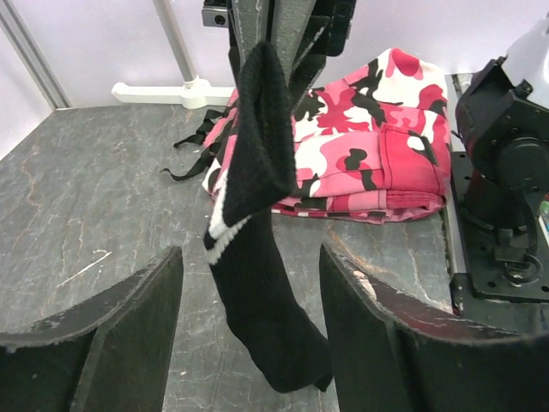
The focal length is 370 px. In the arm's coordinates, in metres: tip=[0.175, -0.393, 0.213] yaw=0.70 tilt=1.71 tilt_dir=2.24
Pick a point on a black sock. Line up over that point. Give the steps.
Black sock: at (278, 347)
Going straight down, the gripper lands at: (250, 253)
Error right in the image: about -0.001 m
Error up in the image: about -0.003 m
Image right, in the arm's axes = (cos(yaw), sin(yaw)) = (cos(0.70), sin(0.70)) = (0.765, 0.644)
Image up, in the arm's axes = (-sin(yaw), cos(yaw)) = (-0.644, 0.765)
Move = error right * image right + error up * image up = -0.001 * (0.765, 0.644) + (-0.003) * (-0.644, 0.765) = (0.001, -0.003) m
Goal = tip + move = (0.175, -0.393) + (0.001, -0.003) = (0.176, -0.396) m
Distance to move = sqrt(0.001^2 + (-0.003)^2) = 0.003 m
Lined up before moving (within 0.02 m)? 0.003 < 0.02, so yes
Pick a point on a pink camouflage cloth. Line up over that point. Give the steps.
Pink camouflage cloth: at (369, 120)
Going straight down, the gripper lands at: (250, 253)
Error right in the image: about 0.122 m
Error up in the image: about 0.330 m
Image right, in the arm's axes = (cos(yaw), sin(yaw)) = (cos(0.70), sin(0.70)) = (0.765, 0.644)
Image up, in the arm's axes = (-sin(yaw), cos(yaw)) = (-0.644, 0.765)
Move = error right * image right + error up * image up = 0.122 * (0.765, 0.644) + 0.330 * (-0.644, 0.765) = (-0.119, 0.331) m
Goal = tip + move = (0.175, -0.393) + (-0.119, 0.331) = (0.056, -0.062) m
Distance to move = sqrt((-0.119)^2 + 0.331^2) = 0.352 m
Lined up before moving (within 0.02 m)? 0.352 >= 0.02, so no
